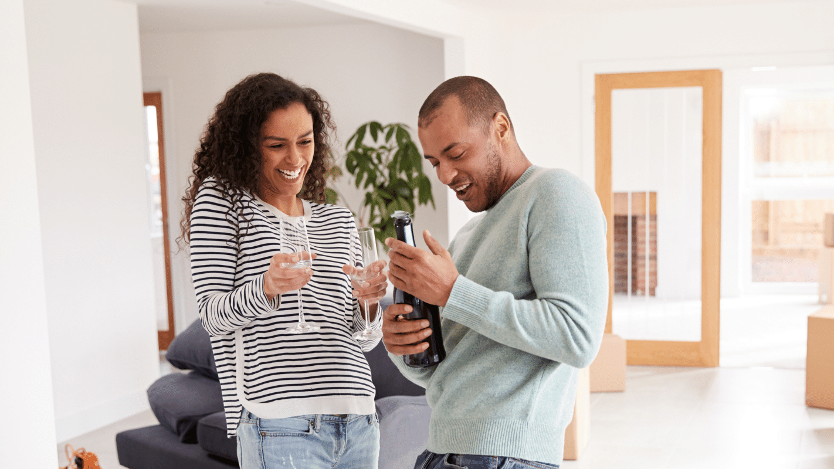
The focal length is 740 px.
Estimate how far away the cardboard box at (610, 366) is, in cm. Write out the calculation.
Opposite edges: (607, 333), (607, 391)
Physical span: about 35.8 cm
Span in pixels = 391 - 333 = 58 px
Distance from the camera = focal length * physical span / span in pixels = 740 * 35.8 / 58 = 456.8 cm
